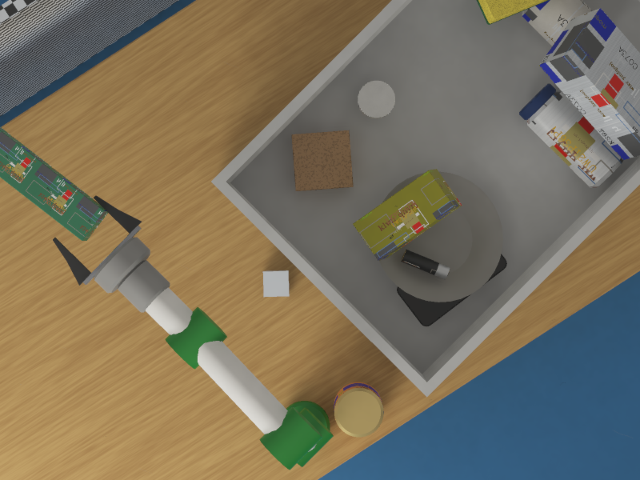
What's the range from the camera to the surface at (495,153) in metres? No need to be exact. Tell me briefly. The surface at (495,153) is at a depth of 3.6 metres.
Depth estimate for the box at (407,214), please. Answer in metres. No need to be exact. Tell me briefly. The box at (407,214) appears at a camera distance of 3.5 metres.
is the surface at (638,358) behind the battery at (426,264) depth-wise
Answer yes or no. yes
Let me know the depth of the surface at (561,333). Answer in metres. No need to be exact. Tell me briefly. Measured from the camera, the surface at (561,333) is 4.4 metres away.
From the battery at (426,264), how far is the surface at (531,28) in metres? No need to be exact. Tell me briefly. The 3D distance between the battery at (426,264) and the surface at (531,28) comes to 0.4 metres.
